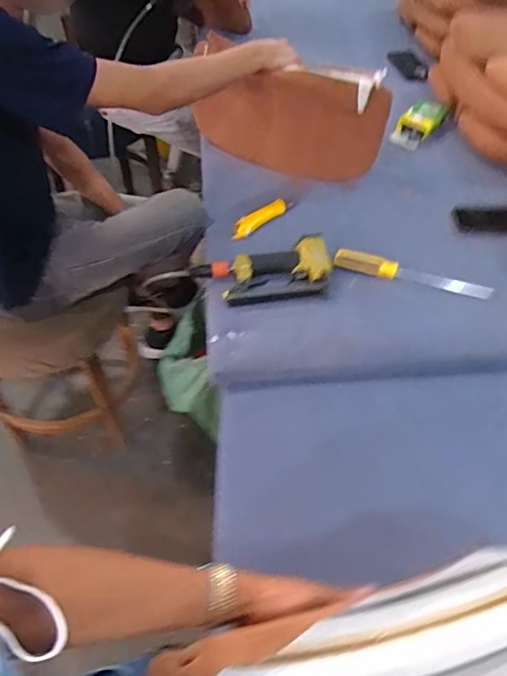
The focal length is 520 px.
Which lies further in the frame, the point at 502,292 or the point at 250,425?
the point at 502,292

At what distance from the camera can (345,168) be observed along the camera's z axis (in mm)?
1127

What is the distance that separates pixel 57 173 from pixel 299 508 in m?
1.075

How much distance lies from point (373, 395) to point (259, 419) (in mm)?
191

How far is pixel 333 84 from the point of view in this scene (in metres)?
0.971

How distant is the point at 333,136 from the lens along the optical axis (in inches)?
42.47

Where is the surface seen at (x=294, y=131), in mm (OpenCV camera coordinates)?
(88, -442, 1107)

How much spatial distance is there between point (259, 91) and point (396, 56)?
0.606 meters

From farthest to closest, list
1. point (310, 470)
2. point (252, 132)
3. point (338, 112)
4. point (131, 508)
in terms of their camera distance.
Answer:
point (131, 508) → point (252, 132) → point (338, 112) → point (310, 470)

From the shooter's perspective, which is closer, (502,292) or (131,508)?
(502,292)

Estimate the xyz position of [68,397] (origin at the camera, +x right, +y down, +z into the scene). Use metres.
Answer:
(-0.627, 0.202, 1.751)

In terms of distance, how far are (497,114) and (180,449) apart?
122.5 cm

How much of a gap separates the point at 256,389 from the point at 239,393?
0.030 m

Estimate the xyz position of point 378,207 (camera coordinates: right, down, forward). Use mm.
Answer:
(252, -264, 1043)

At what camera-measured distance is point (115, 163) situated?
217.2 cm

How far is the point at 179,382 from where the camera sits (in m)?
1.078

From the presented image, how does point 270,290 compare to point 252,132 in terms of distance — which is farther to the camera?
point 252,132

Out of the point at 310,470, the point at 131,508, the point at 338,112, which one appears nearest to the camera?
the point at 310,470

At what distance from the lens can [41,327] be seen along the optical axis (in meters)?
1.149

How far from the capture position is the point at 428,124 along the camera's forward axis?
4.034ft

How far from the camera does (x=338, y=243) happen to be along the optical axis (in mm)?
991

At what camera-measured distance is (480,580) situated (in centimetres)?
48.9

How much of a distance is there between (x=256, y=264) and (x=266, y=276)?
32mm
